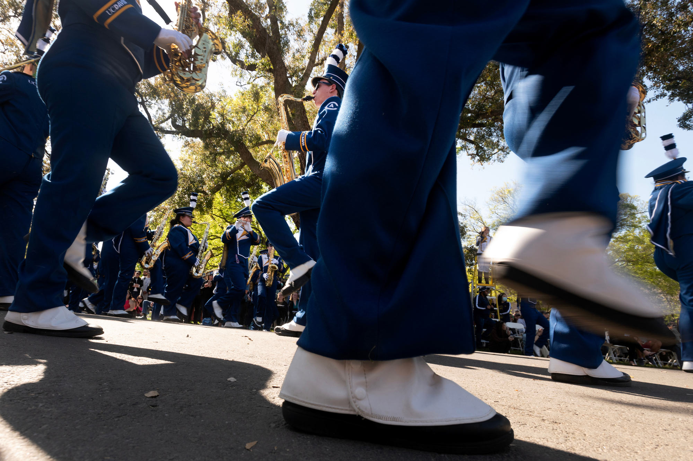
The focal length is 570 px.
**What size is the marching band member at pixel column 303, row 189 along its longest edge, in feet? Format: JSON**
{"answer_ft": 5.8}

**Say which is more distant from the camera: the blue uniform trousers at pixel column 87, row 162 or the marching band member at pixel column 303, row 189. Format: JSON**
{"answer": "marching band member"}

**Report the point-to-point distance between the blue uniform trousers at pixel column 87, row 162 and the marching band member at pixel column 303, row 189. [feet] Format: JSON**
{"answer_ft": 4.6}

